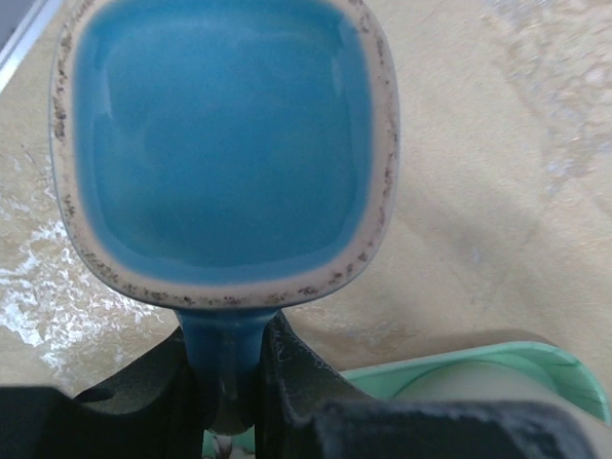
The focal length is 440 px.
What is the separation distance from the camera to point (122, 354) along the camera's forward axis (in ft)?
0.62

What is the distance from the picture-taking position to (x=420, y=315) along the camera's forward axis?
0.21 metres

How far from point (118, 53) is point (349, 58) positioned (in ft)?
0.14

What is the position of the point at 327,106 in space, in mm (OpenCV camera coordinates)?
(4, -24, 85)

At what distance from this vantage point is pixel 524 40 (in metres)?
0.20

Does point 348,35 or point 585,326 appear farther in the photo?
point 585,326

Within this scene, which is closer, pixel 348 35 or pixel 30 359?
pixel 348 35

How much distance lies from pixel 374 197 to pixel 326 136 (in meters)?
0.01

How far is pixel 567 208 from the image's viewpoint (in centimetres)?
21.7

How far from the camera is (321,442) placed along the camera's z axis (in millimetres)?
31

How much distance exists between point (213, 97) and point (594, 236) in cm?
20.8

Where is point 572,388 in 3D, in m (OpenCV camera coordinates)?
(0.120, 0.072, 0.209)

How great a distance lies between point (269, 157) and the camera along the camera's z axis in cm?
8.5

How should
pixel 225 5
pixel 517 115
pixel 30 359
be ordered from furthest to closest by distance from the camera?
pixel 517 115 > pixel 30 359 > pixel 225 5

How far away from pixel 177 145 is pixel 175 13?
0.077 feet

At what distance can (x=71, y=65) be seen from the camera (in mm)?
75

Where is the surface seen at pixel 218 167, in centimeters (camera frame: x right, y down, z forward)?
(-1.7, -1.2, 8.4)

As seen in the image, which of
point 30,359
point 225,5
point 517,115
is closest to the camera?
point 225,5

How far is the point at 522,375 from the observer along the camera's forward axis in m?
0.21

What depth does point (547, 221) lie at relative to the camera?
0.707 ft

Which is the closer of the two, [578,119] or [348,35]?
[348,35]

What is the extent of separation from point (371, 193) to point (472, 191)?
0.14 m

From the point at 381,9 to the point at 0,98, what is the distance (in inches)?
6.50
